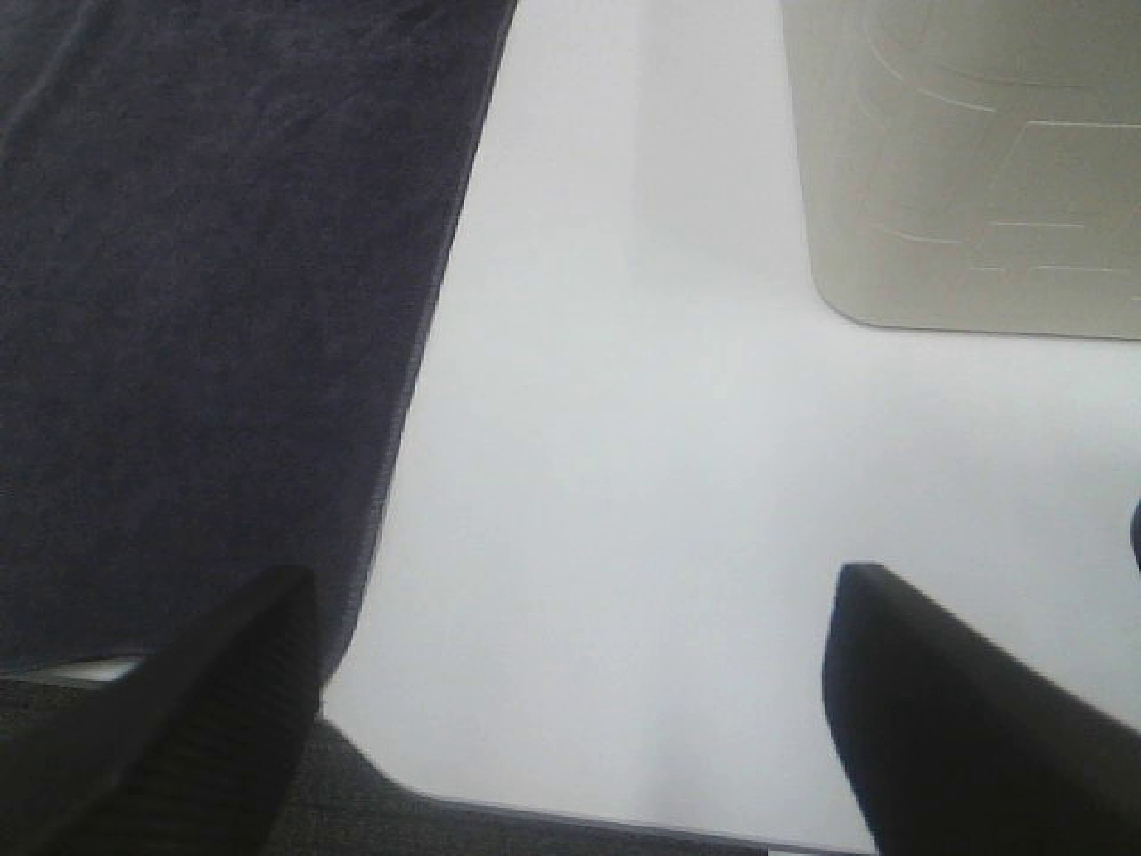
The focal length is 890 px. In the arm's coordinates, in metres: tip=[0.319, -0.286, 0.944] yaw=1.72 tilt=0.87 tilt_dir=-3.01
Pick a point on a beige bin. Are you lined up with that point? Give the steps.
Beige bin: pixel (968, 129)
Going straight down, the gripper lands at: (541, 787)
Error right in the picture ≈ 0.143 m
Error up in the picture ≈ 0.201 m
Picture right, in the arm's axes = (cos(yaw), sin(yaw)) = (cos(1.72), sin(1.72)) = (-0.149, 0.989)
Picture up, in the arm's axes = (-sin(yaw), cos(yaw)) = (-0.989, -0.149)
Move = error right × picture right + error up × picture up = 0.143 × (-0.149, 0.989) + 0.201 × (-0.989, -0.149) = (-0.220, 0.111) m
New position = tip + move = (0.319, -0.286) + (-0.220, 0.111) = (0.099, -0.175) m
Distance to move = √((-0.220)² + 0.111²) = 0.246 m
Lined up (within 0.02 m)? 0.246 ≥ 0.02, so no
